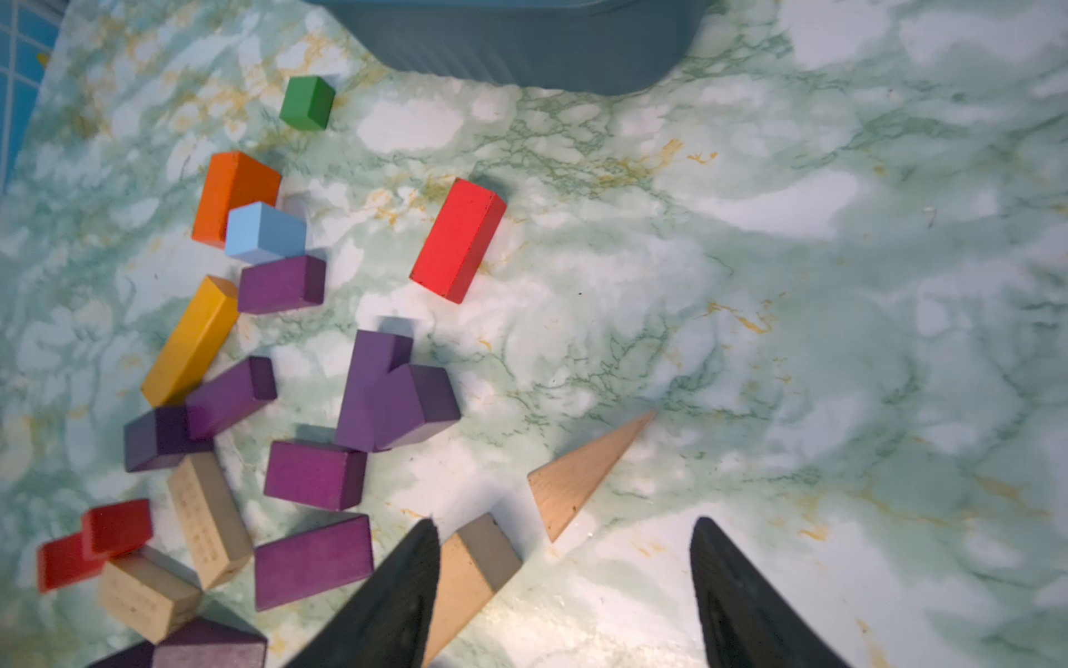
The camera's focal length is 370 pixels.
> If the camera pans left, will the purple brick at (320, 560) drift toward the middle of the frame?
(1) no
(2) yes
(2)
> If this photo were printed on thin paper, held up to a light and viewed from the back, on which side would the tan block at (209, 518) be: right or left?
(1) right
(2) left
(1)
